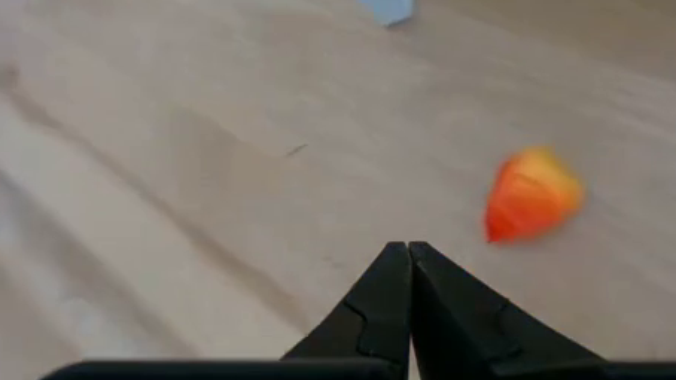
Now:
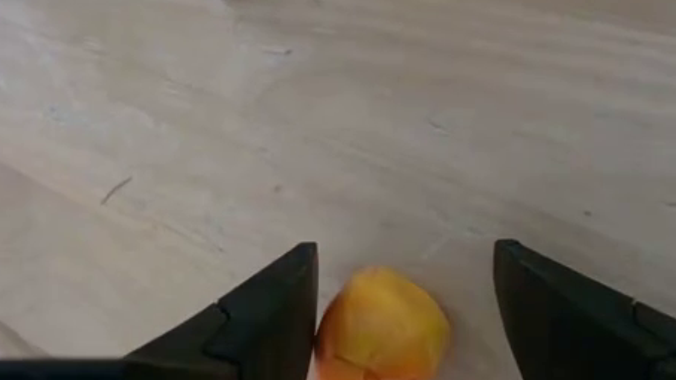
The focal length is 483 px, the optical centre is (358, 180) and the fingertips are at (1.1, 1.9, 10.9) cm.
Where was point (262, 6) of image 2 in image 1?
[413, 37]
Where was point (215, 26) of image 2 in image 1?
[378, 47]
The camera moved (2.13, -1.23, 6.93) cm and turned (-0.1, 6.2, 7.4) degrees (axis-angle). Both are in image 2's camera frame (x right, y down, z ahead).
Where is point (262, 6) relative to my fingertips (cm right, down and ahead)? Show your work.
Same point in image 1: (413, 37)
Lens distortion: small
With the camera's turn undone = (413, 37) rotated by (0.1, -6.2, -7.4) degrees = (342, 34)
Parallax in x = 342 − 262 = 80 px
Pixels from centre = 342 − 358 = -16 px
Depth = (focal length × move right − pixels from centre × move ahead) ÷ parallax = (483 × 2.13 − (-16) × 6.93) ÷ 80 = (1028.79 − (-110.88)) ÷ 80 = 1139.67 ÷ 80 = 14.2 cm
Right of the camera = (x − centre x) × depth ÷ focal length = (262 − 358) × 14.2 ÷ 483 = -2.8 cm
Down from the camera = (y − centre y) × depth ÷ focal length = (6 − 180) × 14.2 ÷ 483 = -5.1 cm
Offset = (right, down, depth) − fingertips = (-2.8, -5.1, 14.2) − (1.1, 1.9, 10.9) = (-3.9, -7.0, 3.3) cm
Between the fingers? no
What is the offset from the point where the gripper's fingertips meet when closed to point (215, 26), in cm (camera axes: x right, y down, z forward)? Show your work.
Same point in image 1: (378, 47)
Lens distortion: small
With the camera's turn undone = (378, 47) rotated by (0.1, -6.2, -7.4) degrees = (308, 48)
Parallax in x = 308 − 215 = 93 px
Pixels from centre = 308 − 358 = -50 px
Depth = (focal length × move right − pixels from centre × move ahead) ÷ parallax = (483 × 2.13 − (-50) × 6.93) ÷ 93 = (1028.79 − (-346.5)) ÷ 93 = 1375.29 ÷ 93 = 14.8 cm
Right of the camera = (x − centre x) × depth ÷ focal length = (215 − 358) × 14.8 ÷ 483 = -4.4 cm
Down from the camera = (y − centre y) × depth ÷ focal length = (26 − 180) × 14.8 ÷ 483 = -4.7 cm
Offset = (right, down, depth) − fingertips = (-4.4, -4.7, 14.8) − (1.1, 1.9, 10.9) = (-5.5, -6.6, 3.9) cm
Between the fingers? no
